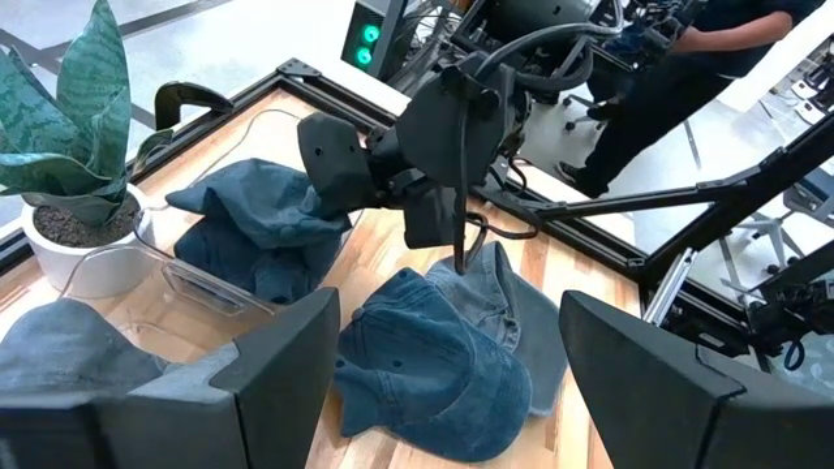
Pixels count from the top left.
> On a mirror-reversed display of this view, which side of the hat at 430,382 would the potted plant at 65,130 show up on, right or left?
right
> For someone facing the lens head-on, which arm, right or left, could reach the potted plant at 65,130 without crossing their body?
right
